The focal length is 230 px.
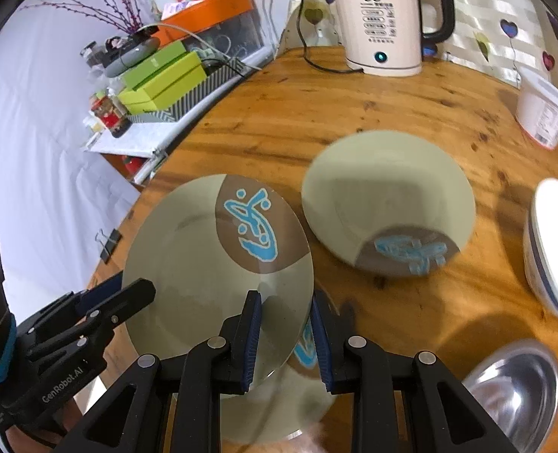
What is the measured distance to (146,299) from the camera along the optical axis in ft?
0.449

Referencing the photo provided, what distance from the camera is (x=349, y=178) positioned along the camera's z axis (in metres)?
0.198

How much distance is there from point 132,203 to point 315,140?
43.67 inches

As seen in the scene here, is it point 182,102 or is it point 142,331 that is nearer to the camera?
point 142,331

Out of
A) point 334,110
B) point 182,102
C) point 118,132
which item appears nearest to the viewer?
point 334,110

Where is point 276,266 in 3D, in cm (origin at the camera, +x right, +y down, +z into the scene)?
(-0.2, 2.3, 12.9)

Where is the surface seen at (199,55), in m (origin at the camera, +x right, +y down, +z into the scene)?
(-0.194, -0.418, 0.431)

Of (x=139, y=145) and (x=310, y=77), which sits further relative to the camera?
(x=139, y=145)

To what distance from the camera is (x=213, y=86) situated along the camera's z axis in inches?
17.16

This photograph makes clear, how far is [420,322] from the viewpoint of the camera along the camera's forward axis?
0.132 m

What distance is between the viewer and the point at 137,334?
13.4 centimetres

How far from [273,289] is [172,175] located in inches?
10.09

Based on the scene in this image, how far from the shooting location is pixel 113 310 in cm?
11.2

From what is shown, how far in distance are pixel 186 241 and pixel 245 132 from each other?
199 mm

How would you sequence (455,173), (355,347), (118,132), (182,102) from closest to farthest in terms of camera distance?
1. (355,347)
2. (455,173)
3. (182,102)
4. (118,132)

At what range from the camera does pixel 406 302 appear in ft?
0.466

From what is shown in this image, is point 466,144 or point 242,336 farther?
point 466,144

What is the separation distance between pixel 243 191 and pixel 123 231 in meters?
0.245

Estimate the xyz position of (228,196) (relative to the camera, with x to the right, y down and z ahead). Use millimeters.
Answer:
(-34, -21, 154)

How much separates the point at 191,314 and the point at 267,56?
0.664 m

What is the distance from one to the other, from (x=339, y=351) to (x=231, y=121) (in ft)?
1.123

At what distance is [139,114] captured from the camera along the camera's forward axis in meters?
0.460

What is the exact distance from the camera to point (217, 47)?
45.3 centimetres
